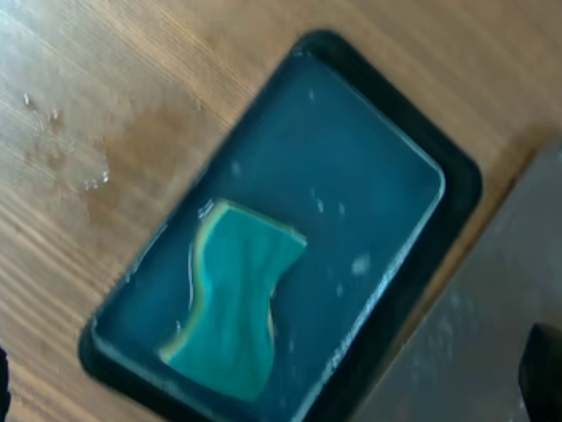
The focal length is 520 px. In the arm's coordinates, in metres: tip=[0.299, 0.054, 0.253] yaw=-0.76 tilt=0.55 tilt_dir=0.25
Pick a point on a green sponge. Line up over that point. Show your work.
Green sponge: at (232, 299)
Going straight down, the gripper lands at: (139, 219)
Error right in the image ≈ 0.066 m
Error up in the image ≈ -0.059 m
Image right, in the arm's axes = (cos(yaw), sin(yaw)) = (cos(-0.76), sin(-0.76)) = (0.725, -0.689)
Image up, in the arm's axes = (-sin(yaw), cos(yaw)) = (0.689, 0.725)
Move = error right × image right + error up × image up = 0.066 × (0.725, -0.689) + (-0.059) × (0.689, 0.725) = (0.007, -0.088) m
Goal = tip + move = (0.299, 0.054) + (0.007, -0.088) = (0.306, -0.034) m
Length of the move = √(0.007² + (-0.088)²) = 0.088 m
Lined up before moving (within 0.02 m)? 0.088 ≥ 0.02, so no
